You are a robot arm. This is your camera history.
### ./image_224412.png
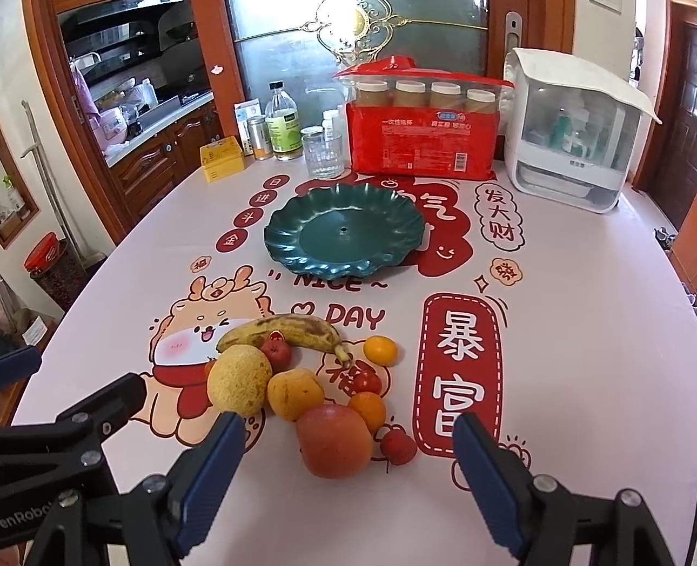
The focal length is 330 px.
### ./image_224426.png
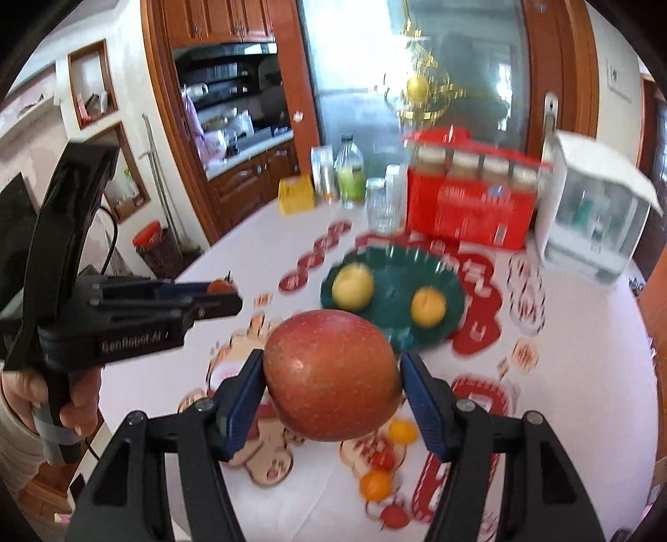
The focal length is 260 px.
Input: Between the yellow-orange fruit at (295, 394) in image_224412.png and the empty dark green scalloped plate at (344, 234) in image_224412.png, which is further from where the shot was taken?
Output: The empty dark green scalloped plate
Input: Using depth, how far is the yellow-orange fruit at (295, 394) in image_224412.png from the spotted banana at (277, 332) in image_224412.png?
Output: 93 mm
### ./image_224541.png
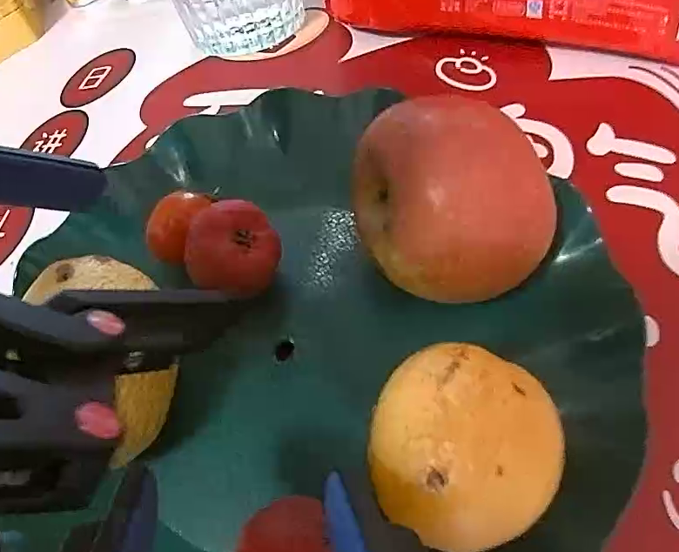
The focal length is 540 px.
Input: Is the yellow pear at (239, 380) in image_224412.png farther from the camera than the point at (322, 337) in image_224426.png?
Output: Yes
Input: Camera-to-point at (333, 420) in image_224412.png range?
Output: 247 mm
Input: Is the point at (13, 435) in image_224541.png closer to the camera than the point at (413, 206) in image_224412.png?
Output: Yes
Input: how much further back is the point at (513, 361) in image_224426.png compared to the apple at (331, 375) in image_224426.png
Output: 209 mm
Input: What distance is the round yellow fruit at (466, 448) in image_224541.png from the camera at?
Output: 114 mm
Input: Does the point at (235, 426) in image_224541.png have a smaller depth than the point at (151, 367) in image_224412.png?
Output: Yes
